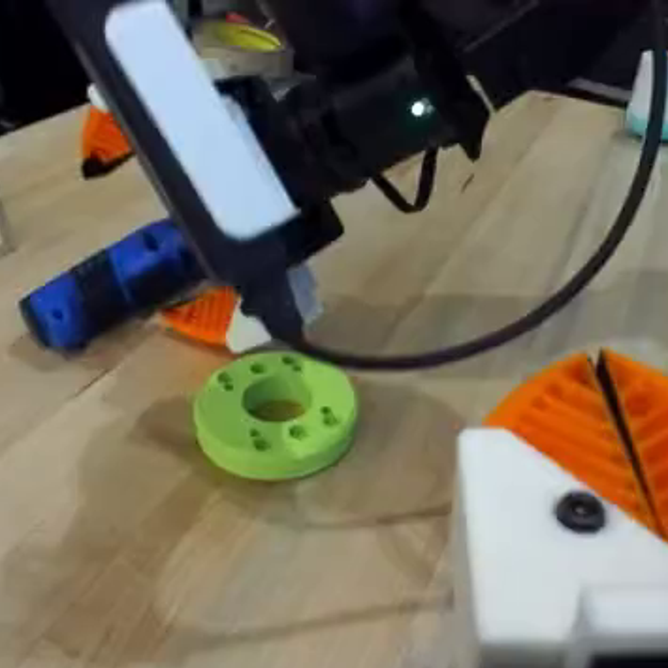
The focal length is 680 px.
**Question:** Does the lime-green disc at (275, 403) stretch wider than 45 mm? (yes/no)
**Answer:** yes

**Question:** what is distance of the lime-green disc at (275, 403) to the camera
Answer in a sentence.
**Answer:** The depth of the lime-green disc at (275, 403) is 39.5 cm.

